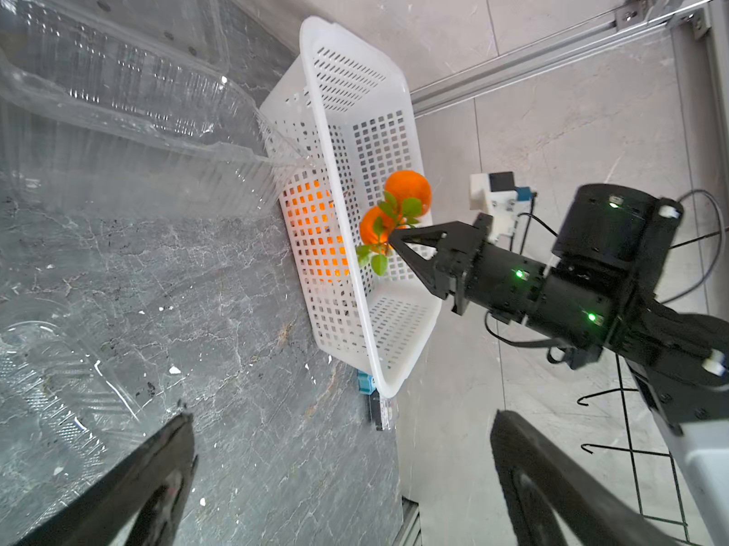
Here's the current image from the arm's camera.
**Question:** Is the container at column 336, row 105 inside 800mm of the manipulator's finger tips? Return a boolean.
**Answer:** True

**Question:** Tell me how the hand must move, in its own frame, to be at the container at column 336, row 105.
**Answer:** Left 1.3cm, then up 7.7cm, then forward 40.5cm.

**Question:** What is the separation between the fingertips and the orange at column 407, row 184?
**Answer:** 29.0cm.

